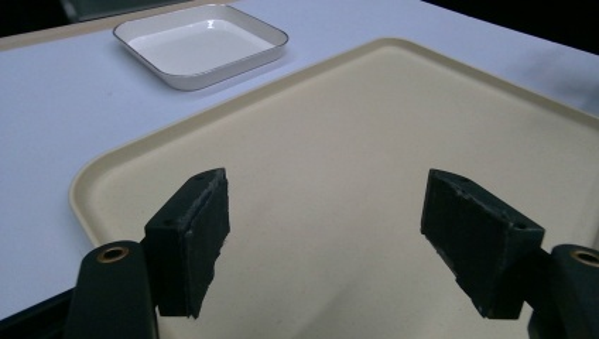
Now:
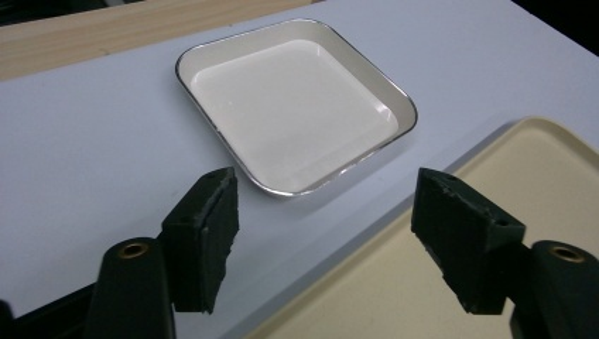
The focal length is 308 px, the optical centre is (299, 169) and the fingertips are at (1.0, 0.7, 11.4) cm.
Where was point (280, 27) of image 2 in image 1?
[195, 10]
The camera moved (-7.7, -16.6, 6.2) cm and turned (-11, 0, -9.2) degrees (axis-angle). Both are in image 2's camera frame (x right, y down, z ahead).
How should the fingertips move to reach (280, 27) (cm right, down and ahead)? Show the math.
Match in image 1: (195, 10)
Lens distortion: small
Without the rotation = (195, 10) rotated by (11, 0, 9.2) degrees = (216, -92)
Disparity in y = -92 - 27 = -119 px
Pixels from centre = -92 - 169 = -261 px
Depth = (focal length * move down - pixels from centre * move ahead) / disparity = (308 * (-16.6) - (-261) * 6.2) / (-119) = (-5112.8 - (-1618.2)) / (-119) = -3494.6 / (-119) = 29.4 cm
Right of the camera = (x - centre x) * depth / focal length = (280 - 299) * 29.4 / 308 = -1.8 cm
Down from the camera = (y - centre y) * depth / focal length = (27 - 169) * 29.4 / 308 = -13.6 cm
From the fingertips = (right, down, depth) - fingertips = (-1.8, -13.6, 29.4) - (1.0, 0.7, 11.4) = (-2.8, -14.3, 18.0) cm
Would the fingertips close on that exact spot? no
